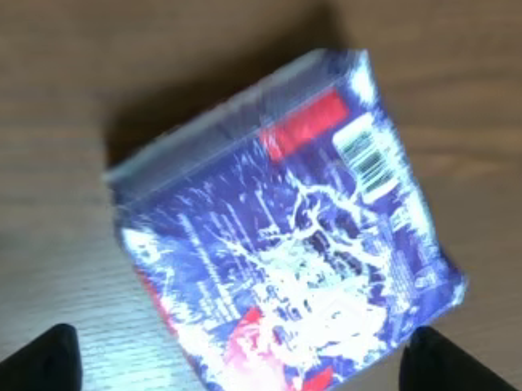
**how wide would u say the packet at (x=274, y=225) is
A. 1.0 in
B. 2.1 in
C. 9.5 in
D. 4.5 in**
D

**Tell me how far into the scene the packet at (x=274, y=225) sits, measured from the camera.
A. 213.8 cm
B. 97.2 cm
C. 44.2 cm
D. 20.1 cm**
D

